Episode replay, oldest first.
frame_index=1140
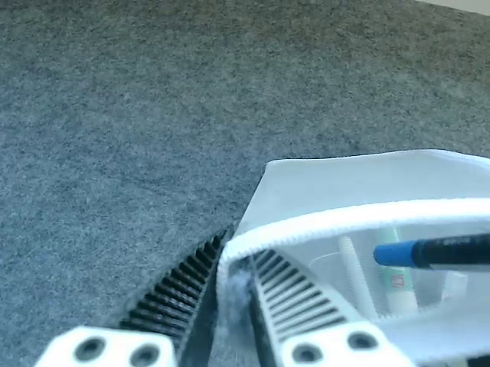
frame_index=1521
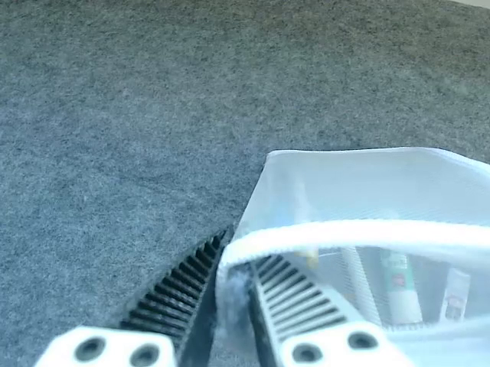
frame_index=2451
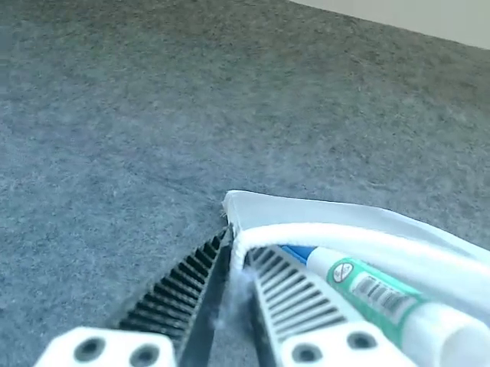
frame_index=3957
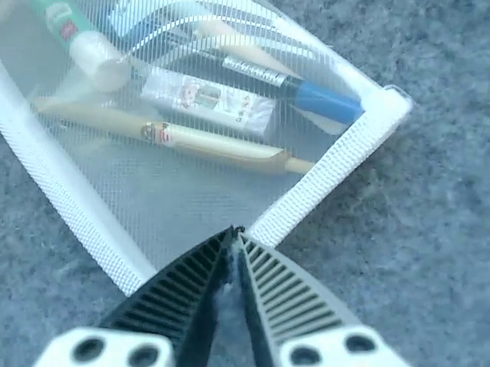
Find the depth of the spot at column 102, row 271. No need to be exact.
About 158 mm.
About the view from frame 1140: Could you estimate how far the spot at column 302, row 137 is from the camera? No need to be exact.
About 305 mm.
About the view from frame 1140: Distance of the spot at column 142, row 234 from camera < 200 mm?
No.
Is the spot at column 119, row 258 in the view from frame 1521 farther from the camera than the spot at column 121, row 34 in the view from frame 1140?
No.
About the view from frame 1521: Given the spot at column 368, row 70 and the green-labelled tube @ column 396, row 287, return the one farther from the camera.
The spot at column 368, row 70.
